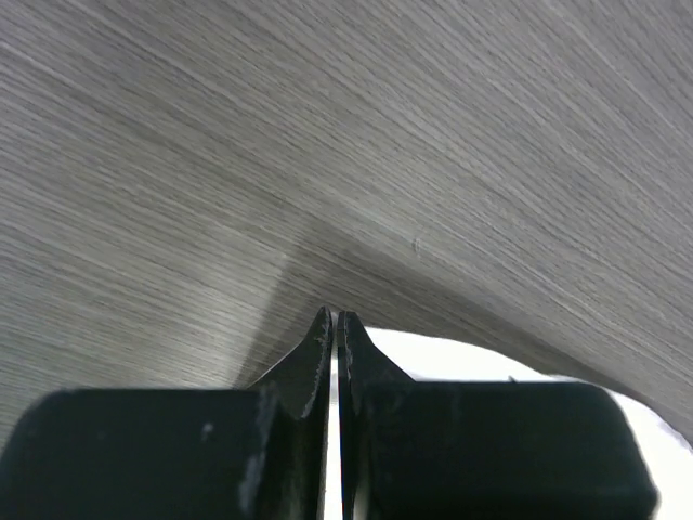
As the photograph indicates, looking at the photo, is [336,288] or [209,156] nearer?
[209,156]

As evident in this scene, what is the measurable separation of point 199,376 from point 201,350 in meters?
0.016

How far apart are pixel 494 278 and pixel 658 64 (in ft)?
0.404

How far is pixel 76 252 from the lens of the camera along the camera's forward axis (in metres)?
0.173

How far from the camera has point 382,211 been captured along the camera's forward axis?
7.65 inches

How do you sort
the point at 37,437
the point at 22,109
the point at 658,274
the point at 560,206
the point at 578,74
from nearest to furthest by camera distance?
the point at 37,437
the point at 22,109
the point at 578,74
the point at 560,206
the point at 658,274

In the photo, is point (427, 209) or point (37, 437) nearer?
point (37, 437)

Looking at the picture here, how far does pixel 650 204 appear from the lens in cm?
22.6

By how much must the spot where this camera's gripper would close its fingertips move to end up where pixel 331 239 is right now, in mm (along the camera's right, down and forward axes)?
(-4, -28, 46)

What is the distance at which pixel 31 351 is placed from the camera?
0.186 metres

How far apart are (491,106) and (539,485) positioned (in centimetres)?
18.3

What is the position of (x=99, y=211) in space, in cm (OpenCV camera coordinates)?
(-9.9, -2.0, 16.8)

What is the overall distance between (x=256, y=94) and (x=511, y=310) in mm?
172

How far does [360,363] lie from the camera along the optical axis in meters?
0.091

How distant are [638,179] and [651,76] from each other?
5.0 cm

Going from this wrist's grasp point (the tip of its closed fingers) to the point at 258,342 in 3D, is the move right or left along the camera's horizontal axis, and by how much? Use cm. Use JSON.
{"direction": "left", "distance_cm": 4.1}

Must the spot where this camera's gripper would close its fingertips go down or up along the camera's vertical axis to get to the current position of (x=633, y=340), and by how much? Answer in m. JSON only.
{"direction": "down", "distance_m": 0.032}

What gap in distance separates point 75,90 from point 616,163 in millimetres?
240

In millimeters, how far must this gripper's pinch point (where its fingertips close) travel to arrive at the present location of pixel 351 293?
60

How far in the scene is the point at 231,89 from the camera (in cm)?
16.0

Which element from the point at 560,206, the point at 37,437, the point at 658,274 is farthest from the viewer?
the point at 658,274

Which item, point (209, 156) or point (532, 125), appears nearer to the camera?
point (209, 156)

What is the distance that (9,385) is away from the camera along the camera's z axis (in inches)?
7.50

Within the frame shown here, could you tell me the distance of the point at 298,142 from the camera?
0.570 feet

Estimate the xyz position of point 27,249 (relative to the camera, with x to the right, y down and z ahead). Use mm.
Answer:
(-128, -5, 168)

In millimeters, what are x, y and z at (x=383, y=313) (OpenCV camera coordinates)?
(19, 26, 218)

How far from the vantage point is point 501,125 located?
0.189 metres
